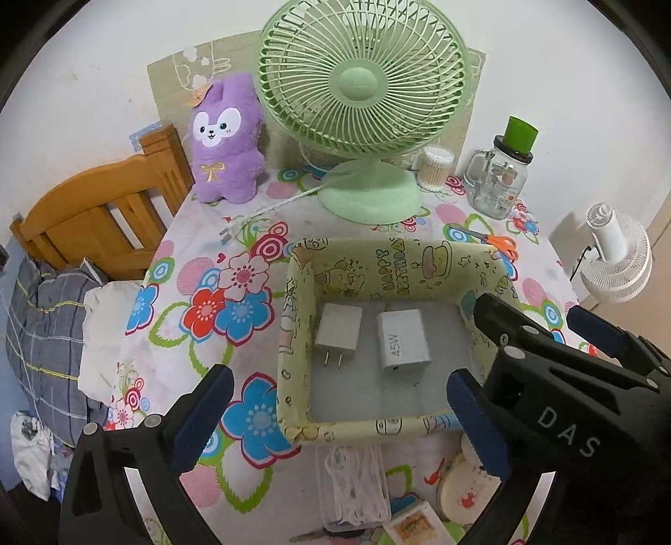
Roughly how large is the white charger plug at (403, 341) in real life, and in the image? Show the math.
True size: about 5.9 cm
Endpoints: (401, 310), (406, 370)
Apparent size = sqrt((406 - 401)^2 + (370 - 310)^2) = 60 px
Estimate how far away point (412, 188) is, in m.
0.395
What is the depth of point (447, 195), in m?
0.421
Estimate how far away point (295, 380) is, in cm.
15.9
